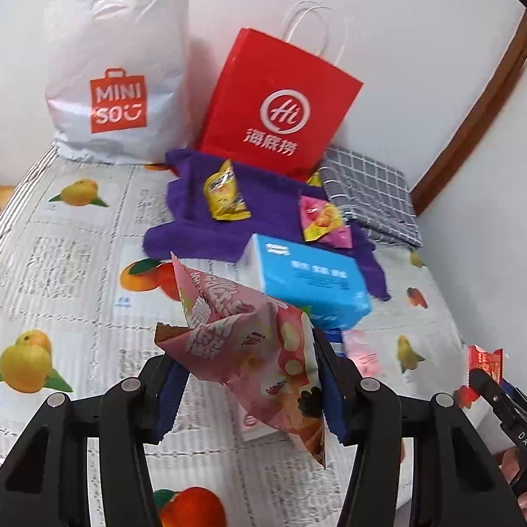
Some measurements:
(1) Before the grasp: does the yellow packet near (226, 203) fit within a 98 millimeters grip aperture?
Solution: yes
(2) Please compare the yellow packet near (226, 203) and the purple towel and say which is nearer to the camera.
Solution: the yellow packet
